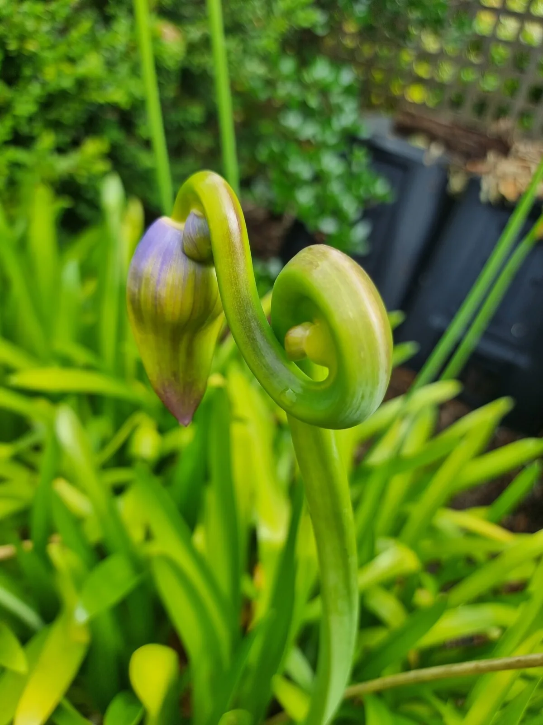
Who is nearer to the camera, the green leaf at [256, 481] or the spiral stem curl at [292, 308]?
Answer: spiral stem curl
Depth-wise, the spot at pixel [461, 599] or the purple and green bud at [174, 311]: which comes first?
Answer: purple and green bud at [174, 311]
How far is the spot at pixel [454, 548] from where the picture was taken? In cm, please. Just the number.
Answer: 49.3
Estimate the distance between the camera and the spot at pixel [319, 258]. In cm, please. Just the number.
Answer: 25.5
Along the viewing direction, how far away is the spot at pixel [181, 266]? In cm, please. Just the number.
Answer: 28.2
